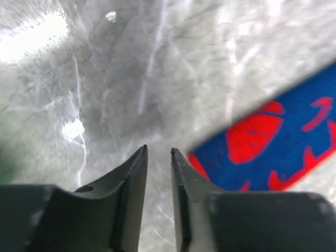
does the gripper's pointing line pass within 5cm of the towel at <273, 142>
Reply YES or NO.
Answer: NO
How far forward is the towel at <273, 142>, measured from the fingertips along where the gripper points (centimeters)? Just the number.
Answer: 4.1
